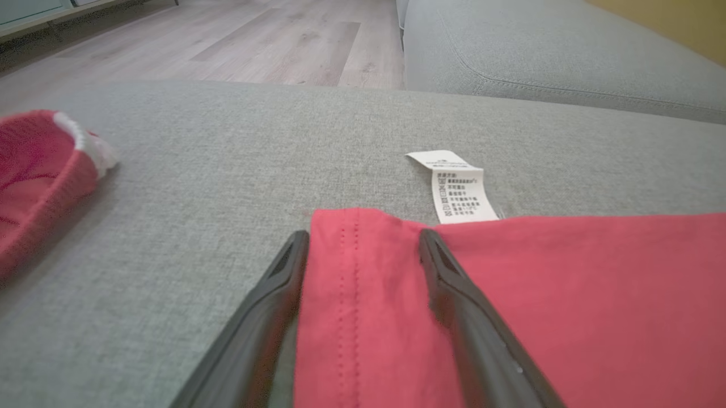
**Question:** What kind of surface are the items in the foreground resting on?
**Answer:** They are resting on a grey, fabric-covered surface.

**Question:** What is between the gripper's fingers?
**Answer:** A piece of red fabric

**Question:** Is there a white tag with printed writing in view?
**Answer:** Yes, there is.

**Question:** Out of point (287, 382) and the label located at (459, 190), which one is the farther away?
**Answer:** The label located at (459, 190)

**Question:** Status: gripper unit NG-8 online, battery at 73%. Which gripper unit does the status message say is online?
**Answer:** The gripper unit online is NG-8.

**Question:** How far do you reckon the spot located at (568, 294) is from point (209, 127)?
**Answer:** 19.6 cm

